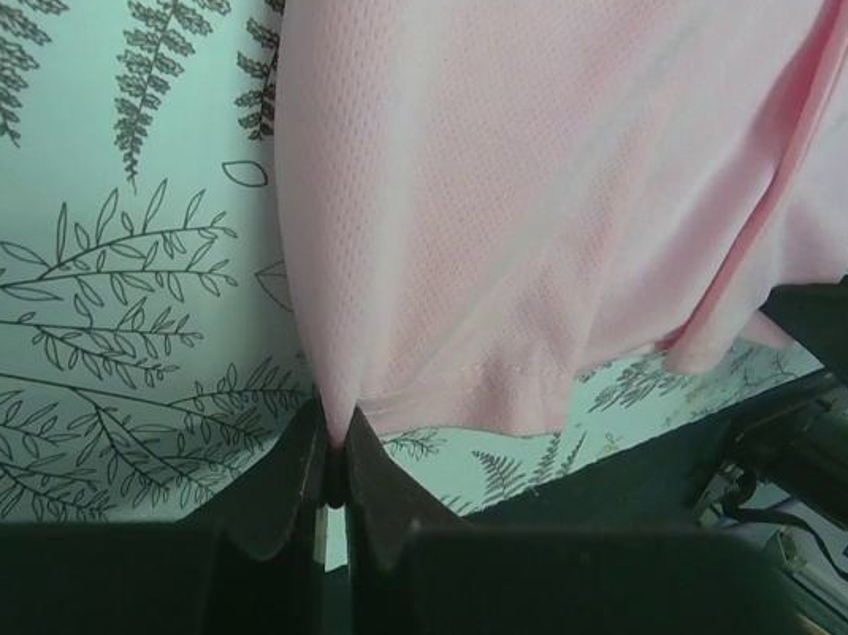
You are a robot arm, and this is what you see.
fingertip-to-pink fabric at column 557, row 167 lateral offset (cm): 5.3 to the right
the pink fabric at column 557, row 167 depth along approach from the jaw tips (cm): 4.4
